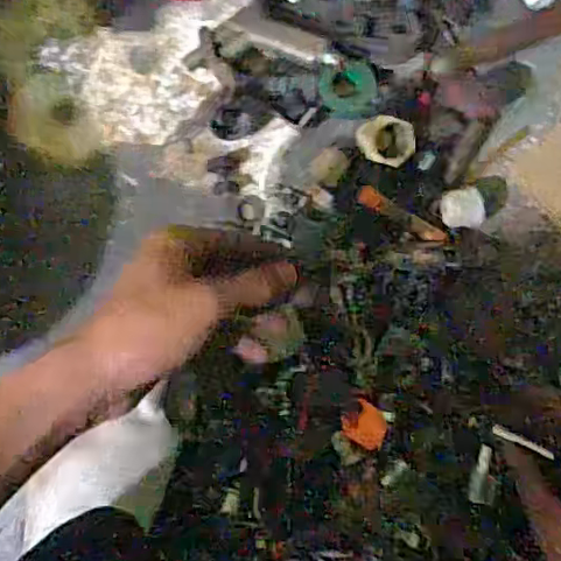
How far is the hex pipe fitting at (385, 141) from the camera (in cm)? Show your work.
Edge pixels: (355, 141), (416, 141)
Real size ≈ 4.5 cm
Apparent size = 416 − 355 = 61 px
Focal length ≈ 650 px
Depth = focal length × real size / apparent size = 650 × 4.5 / 61 = 48.0 cm
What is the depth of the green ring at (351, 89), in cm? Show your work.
Edge pixels: (317, 89), (379, 89)
Real size ≈ 4.8 cm
Apparent size = 379 − 317 = 62 px
Depth = focal length × real size / apparent size = 650 × 4.8 / 62 = 50.3 cm
